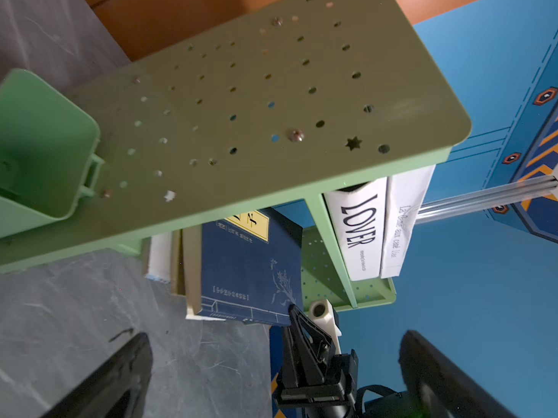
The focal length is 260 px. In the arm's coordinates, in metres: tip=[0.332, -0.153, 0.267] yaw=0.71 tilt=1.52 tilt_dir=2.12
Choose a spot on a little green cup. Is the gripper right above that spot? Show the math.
Little green cup: pixel (20, 154)
Spot straight below the gripper: left of the image
Offset right in the image ≈ -0.060 m (as if seen from straight overhead; perspective puts the point's pixel right of the landing spot)
Offset up in the image ≈ 0.168 m
Image right, in the arm's axes = (cos(yaw), sin(yaw)) = (cos(0.71), sin(0.71)) = (0.758, 0.652)
Image up, in the arm's axes = (-sin(yaw), cos(yaw)) = (-0.652, 0.758)
Move = offset right * image right + offset up * image up = -0.060 * (0.758, 0.652) + 0.168 * (-0.652, 0.758) = (-0.155, 0.088) m
Goal = tip + move = (0.332, -0.153) + (-0.155, 0.088) = (0.177, -0.065) m
Length of the move = sqrt((-0.155)^2 + 0.088^2) = 0.178 m
Lined up (within 0.02 m)? 0.178 >= 0.02, so no
